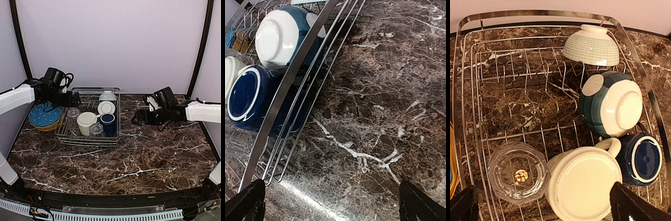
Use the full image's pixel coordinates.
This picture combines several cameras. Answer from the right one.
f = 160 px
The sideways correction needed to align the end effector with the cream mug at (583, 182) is 5 cm to the right.
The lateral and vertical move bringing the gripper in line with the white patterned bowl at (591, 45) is 8 cm to the right and 9 cm up.
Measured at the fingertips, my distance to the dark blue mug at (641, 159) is 17 cm.
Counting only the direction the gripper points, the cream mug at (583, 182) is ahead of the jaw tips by 6 cm.
